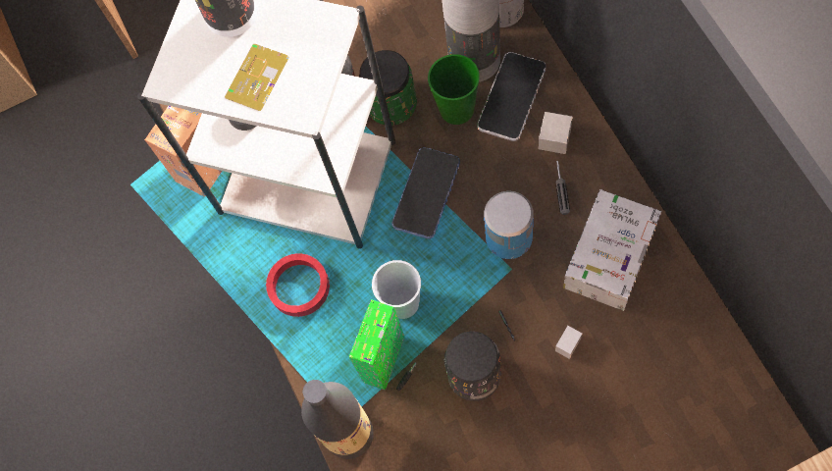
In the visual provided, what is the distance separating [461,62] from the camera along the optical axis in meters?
1.75

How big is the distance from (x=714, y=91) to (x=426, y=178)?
0.53 meters

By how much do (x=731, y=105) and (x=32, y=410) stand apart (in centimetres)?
167.2

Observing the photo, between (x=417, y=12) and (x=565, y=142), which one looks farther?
(x=417, y=12)

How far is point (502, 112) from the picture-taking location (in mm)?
1808

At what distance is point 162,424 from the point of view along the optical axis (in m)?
2.33

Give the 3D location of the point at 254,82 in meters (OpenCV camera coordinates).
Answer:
(-0.208, -0.197, 1.405)

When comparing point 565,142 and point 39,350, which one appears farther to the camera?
point 39,350

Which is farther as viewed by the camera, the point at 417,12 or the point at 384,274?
the point at 417,12

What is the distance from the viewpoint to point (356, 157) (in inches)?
70.69

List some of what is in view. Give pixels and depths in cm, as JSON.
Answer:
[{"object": "box", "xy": [377, 344], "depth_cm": 152.4}, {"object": "bottle", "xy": [337, 419], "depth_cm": 144.0}]

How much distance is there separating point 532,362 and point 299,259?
399 millimetres

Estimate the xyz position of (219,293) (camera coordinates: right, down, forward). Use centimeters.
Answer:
(-43.8, 13.0, 242.7)

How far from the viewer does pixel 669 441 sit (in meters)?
1.61

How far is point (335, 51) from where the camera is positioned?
1412mm

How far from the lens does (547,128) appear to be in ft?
5.75

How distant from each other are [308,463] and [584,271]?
903mm

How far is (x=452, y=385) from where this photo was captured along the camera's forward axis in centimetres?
160.9
